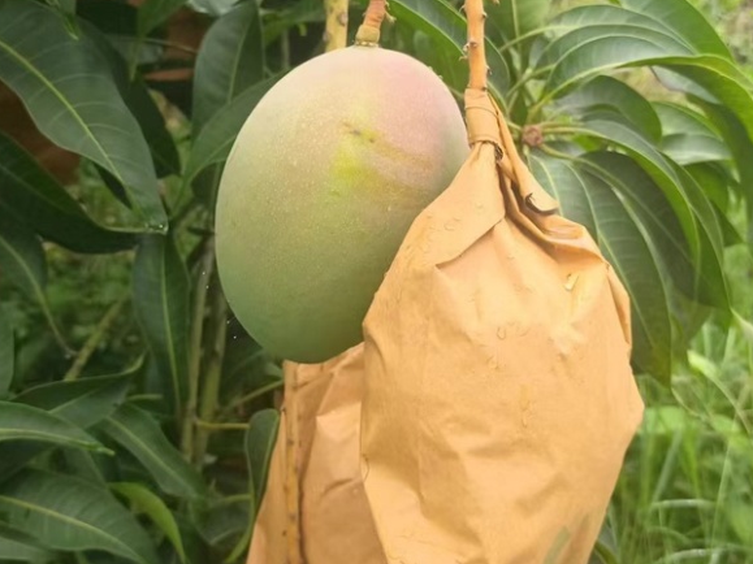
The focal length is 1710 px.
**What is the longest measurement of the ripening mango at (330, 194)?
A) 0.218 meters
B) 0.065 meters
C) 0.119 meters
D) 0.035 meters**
C)

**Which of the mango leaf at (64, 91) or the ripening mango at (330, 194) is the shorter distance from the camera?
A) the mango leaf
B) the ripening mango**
B)

